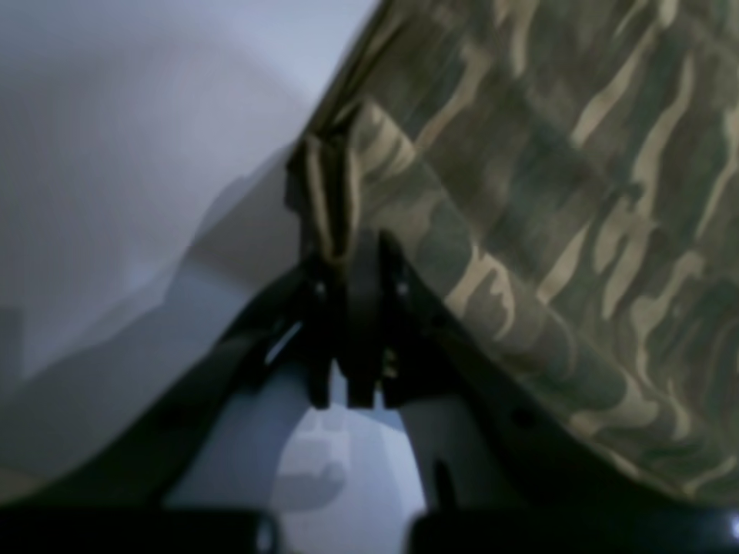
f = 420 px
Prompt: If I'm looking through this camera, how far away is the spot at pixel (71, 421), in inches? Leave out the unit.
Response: 4.8

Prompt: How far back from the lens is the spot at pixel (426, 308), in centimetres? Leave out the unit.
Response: 8.9

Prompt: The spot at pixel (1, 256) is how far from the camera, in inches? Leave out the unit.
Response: 4.7

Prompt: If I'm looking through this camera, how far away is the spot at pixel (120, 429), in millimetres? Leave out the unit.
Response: 125

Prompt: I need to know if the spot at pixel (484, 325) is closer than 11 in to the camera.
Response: yep

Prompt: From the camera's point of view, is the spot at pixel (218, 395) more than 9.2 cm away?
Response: nope

